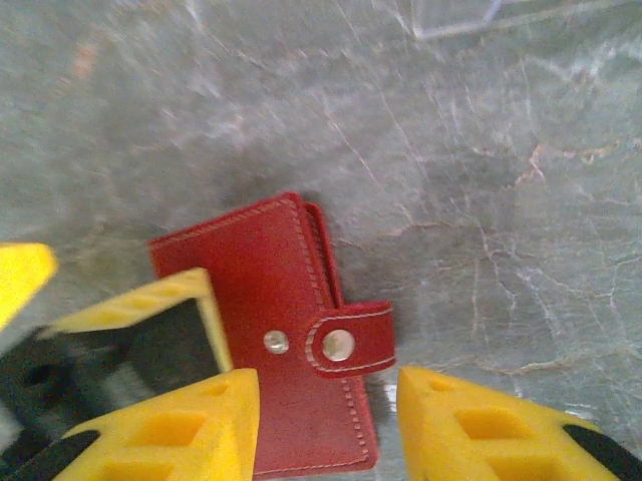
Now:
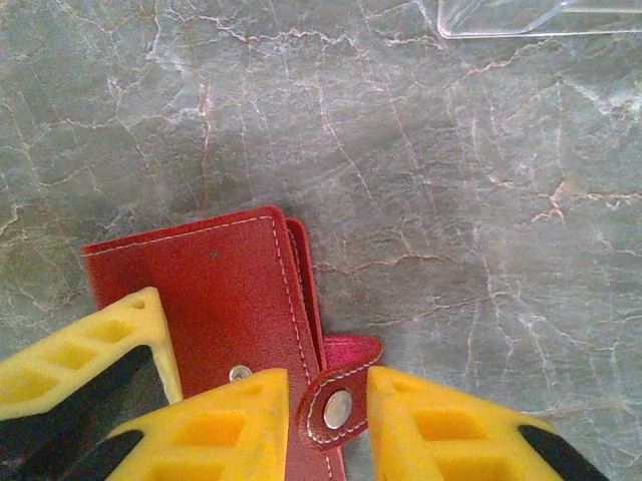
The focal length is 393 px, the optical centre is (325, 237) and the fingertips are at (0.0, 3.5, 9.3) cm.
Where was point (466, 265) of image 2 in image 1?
[463, 228]
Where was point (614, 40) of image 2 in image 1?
[565, 19]
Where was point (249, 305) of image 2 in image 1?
[278, 276]
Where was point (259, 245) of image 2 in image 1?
[283, 225]
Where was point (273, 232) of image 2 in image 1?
[294, 214]
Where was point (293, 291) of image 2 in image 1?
[313, 261]
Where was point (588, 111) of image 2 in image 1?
[552, 81]
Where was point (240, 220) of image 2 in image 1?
[266, 207]
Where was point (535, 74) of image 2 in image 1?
[500, 57]
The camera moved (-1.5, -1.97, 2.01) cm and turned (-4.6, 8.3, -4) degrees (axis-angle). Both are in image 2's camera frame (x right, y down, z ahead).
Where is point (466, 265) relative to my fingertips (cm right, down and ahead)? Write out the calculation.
Same point in image 1: (463, 228)
Lens distortion: small
Corrected for the turn = (463, 228) rotated by (4.6, -8.3, 4) degrees = (404, 205)
Parallax in x = 404 - 466 = -62 px
Pixels from centre = 404 - 325 = 79 px
Depth = (focal length * move right - pixels from centre * move ahead) / parallax = (393 * (-1.5) - 79 * 2.01) / (-62) = (-589.5 - 158.79) / (-62) = -748.29 / (-62) = 12.1 cm
Right of the camera = (x - centre x) * depth / focal length = (466 - 325) * 12.1 / 393 = 4.3 cm
Down from the camera = (y - centre y) * depth / focal length = (265 - 237) * 12.1 / 393 = 0.9 cm
Offset = (right, down, depth) - fingertips = (4.3, 0.9, 12.1) - (0.0, 3.5, 9.3) = (4.3, -2.6, 2.8) cm
Would the fingertips close on that exact spot? no
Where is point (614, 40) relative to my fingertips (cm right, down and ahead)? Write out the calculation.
Same point in image 1: (565, 19)
Lens distortion: small
Corrected for the turn = (565, 19) rotated by (4.6, -8.3, 4) degrees = (516, 10)
Parallax in x = 516 - 614 = -98 px
Pixels from centre = 516 - 325 = 191 px
Depth = (focal length * move right - pixels from centre * move ahead) / parallax = (393 * (-1.5) - 191 * 2.01) / (-98) = (-589.5 - 383.91) / (-98) = -973.41 / (-98) = 9.9 cm
Right of the camera = (x - centre x) * depth / focal length = (614 - 325) * 9.9 / 393 = 7.3 cm
Down from the camera = (y - centre y) * depth / focal length = (40 - 237) * 9.9 / 393 = -5.0 cm
Offset = (right, down, depth) - fingertips = (7.3, -5.0, 9.9) - (0.0, 3.5, 9.3) = (7.3, -8.5, 0.6) cm
Would the fingertips close on that exact spot? no
